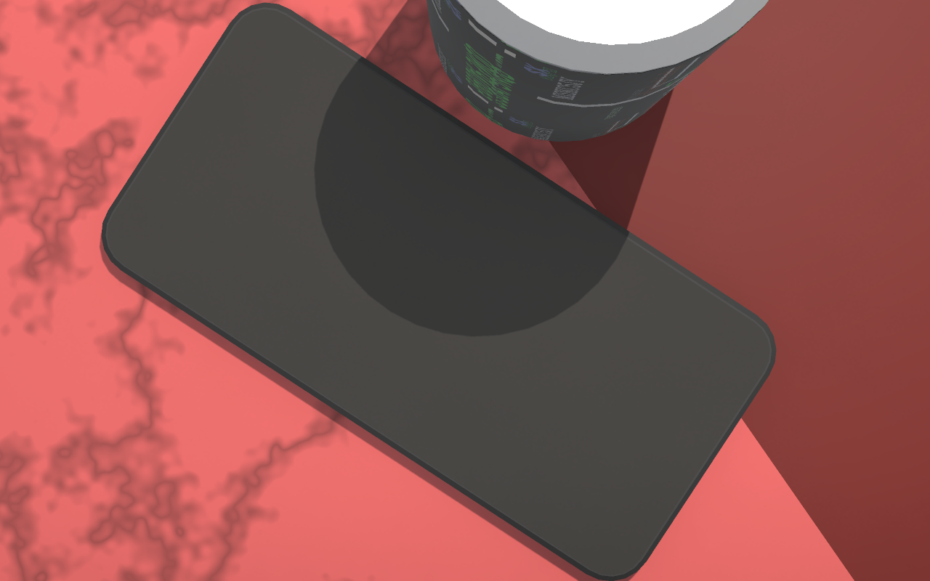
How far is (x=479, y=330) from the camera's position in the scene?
32.6 cm

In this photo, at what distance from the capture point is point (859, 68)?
0.33 metres

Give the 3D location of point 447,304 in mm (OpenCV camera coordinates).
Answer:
(-4, 3, 326)

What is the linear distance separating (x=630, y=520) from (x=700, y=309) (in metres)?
0.06

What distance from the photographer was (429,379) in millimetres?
326

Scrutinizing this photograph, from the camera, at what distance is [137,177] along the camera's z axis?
32.6cm

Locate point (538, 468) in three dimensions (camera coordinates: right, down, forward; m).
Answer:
(0.018, 0.044, 0.327)

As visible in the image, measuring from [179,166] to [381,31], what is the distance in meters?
0.06

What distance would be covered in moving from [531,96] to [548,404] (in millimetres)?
95

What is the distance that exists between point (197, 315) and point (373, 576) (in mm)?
79

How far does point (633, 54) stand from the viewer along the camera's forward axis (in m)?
0.21

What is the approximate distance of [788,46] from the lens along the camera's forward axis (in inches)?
13.14

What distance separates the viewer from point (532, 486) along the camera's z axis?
0.33 meters

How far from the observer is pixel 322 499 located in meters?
0.34

